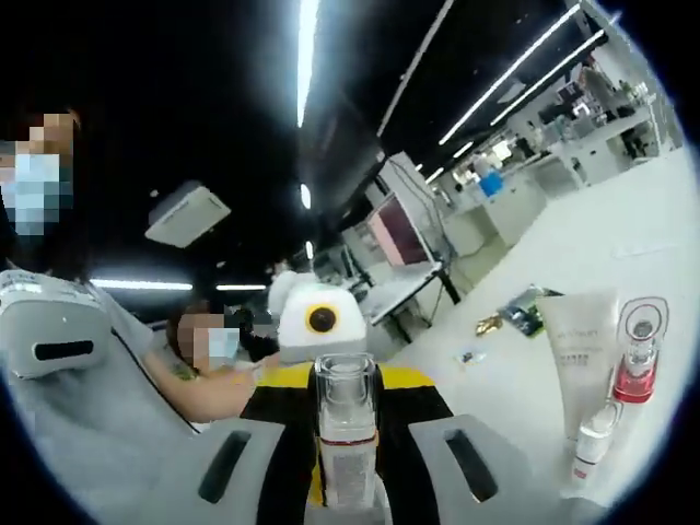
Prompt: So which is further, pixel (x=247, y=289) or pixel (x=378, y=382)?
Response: pixel (x=247, y=289)

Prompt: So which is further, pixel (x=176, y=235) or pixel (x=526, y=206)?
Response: pixel (x=176, y=235)

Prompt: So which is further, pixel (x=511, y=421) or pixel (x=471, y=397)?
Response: pixel (x=471, y=397)

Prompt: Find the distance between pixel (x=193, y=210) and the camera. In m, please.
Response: ~2.28 meters

